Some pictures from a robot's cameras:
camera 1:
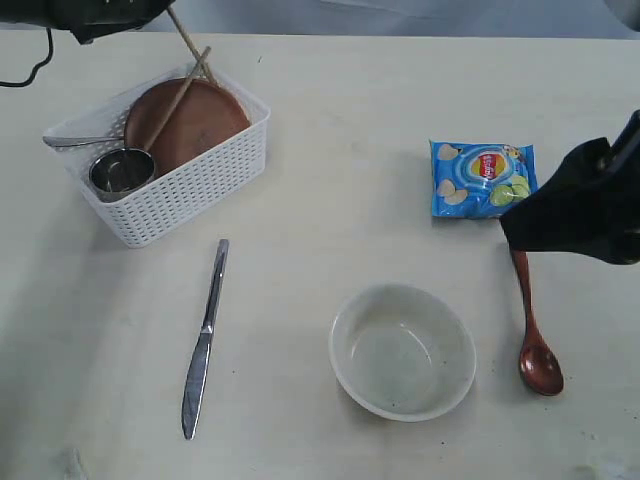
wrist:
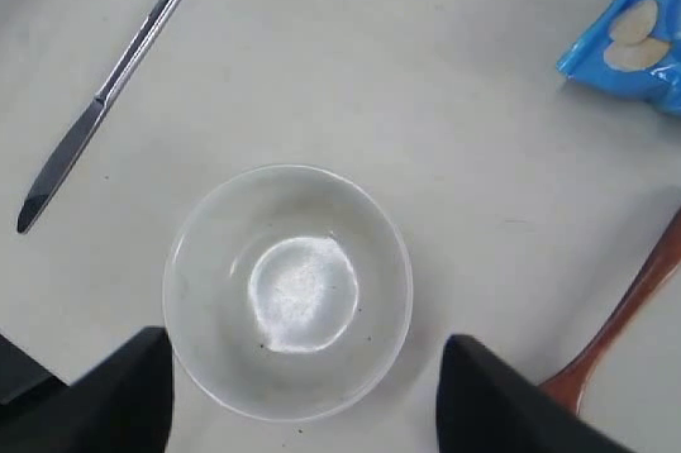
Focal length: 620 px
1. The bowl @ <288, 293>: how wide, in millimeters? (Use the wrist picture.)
Around 125 mm across.
